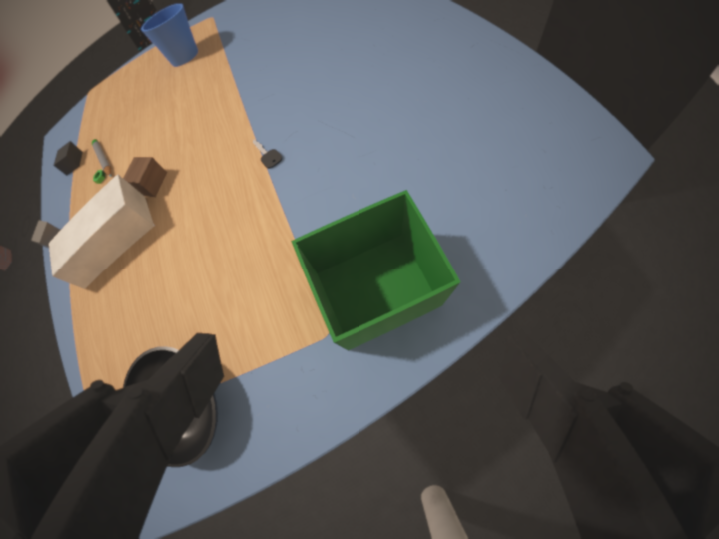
What's the camera depth reading for the marker @ (101, 157)?
380 mm
Which is at less depth: the spot at (562, 316) or the cube @ (145, 175)?
The cube @ (145, 175)
the depth at the key @ (269, 156)?
350 mm
Hey, which is nearer the camera, the bin @ (374, 269) or the cup @ (172, 35)?
The bin
Q: distance between the spot at (194, 123) and the block @ (99, 233)?
200 mm
distance from camera to the block @ (99, 233)?
287 mm
How far does the camera sit from the spot at (494, 65)?
379 mm
